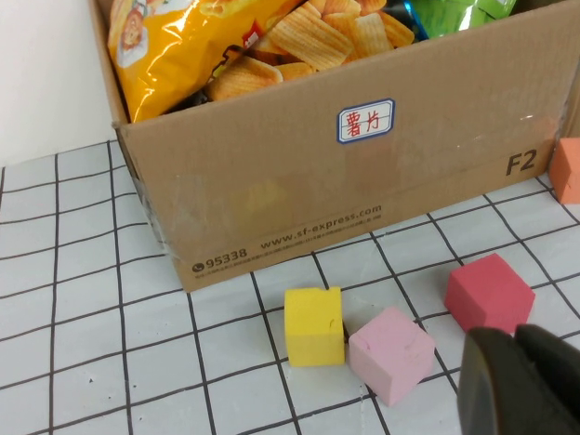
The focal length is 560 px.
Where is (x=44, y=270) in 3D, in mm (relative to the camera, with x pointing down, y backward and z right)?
(42, -446, -195)

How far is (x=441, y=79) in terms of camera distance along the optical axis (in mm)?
352

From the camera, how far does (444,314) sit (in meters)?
0.38

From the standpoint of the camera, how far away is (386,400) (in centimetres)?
33.7

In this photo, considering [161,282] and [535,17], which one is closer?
[535,17]

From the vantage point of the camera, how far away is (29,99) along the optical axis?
0.51 metres

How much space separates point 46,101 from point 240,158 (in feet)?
0.89

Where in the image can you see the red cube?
[488, 291]

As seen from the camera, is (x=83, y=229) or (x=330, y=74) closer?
(x=330, y=74)

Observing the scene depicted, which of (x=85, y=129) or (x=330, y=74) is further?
(x=85, y=129)

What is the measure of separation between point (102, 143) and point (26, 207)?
0.325ft

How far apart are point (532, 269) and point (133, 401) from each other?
0.29 metres

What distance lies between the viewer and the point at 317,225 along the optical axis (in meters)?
0.41

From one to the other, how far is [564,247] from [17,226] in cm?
44.2

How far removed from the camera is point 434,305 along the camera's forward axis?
1.277 feet

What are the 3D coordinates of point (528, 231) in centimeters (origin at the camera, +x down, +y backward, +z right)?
(1.1, -43.0, 18.1)

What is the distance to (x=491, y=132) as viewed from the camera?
0.40 metres

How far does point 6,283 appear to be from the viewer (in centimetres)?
44.0
